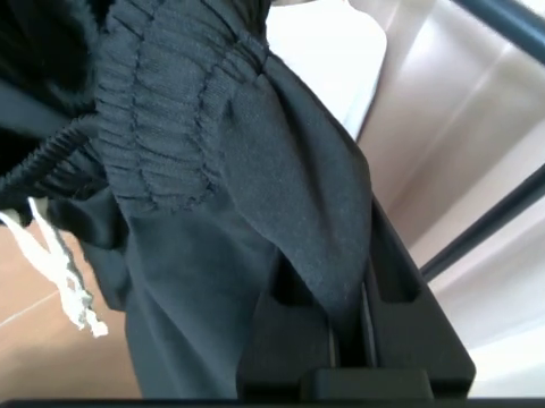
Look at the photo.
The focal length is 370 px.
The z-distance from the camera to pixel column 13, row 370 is 104.9 cm.
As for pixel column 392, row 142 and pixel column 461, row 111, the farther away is pixel column 392, row 142.
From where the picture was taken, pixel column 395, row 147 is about 65.0 cm away.
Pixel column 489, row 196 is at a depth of 50.7 cm.
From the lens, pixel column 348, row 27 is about 48.6 cm away.
